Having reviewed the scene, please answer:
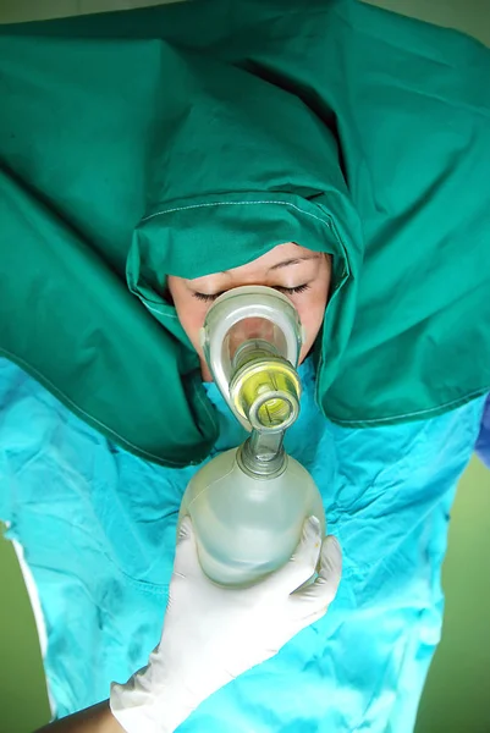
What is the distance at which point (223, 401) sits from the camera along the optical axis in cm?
108

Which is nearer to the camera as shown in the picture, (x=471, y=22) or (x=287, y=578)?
(x=287, y=578)

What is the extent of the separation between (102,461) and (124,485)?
5cm

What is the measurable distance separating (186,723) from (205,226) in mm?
831

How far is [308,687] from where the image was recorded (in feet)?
3.65

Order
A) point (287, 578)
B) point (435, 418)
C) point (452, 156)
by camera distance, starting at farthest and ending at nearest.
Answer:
point (435, 418), point (452, 156), point (287, 578)

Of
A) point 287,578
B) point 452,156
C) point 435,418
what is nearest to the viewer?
point 287,578

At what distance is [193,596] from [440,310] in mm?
598

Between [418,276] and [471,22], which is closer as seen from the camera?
[418,276]

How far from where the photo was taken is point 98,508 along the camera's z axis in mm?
1067

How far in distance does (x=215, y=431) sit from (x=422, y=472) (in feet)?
1.24

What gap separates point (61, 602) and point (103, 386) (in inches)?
15.8

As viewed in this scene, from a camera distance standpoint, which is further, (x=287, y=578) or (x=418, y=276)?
(x=418, y=276)

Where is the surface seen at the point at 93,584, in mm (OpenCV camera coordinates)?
(-255, 367, 1111)

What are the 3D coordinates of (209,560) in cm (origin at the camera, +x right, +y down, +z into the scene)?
(-4, 24, 83)

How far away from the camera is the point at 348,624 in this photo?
3.73 ft

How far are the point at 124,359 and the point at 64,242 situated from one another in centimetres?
20

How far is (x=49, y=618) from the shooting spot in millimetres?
1161

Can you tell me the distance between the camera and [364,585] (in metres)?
1.14

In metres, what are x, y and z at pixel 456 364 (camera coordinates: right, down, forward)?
(0.35, 0.00, 1.11)

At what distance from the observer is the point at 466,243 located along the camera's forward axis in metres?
1.02

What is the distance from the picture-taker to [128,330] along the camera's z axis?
102 cm

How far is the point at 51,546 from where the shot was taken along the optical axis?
112 centimetres
